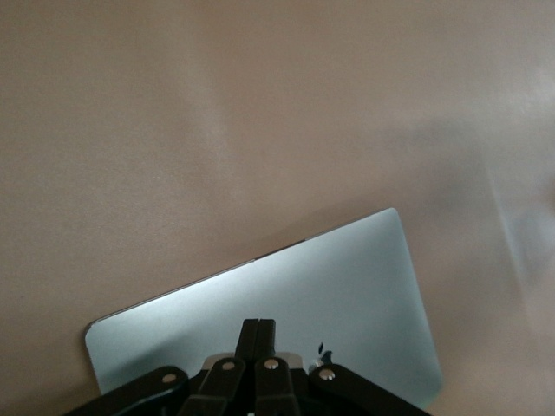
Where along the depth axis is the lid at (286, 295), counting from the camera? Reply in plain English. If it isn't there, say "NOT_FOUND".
Looks like 272 mm.
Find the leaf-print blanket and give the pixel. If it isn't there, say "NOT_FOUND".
NOT_FOUND
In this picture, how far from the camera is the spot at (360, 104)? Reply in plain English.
It's 350 mm away.
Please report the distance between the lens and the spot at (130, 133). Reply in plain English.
Roughly 233 mm.
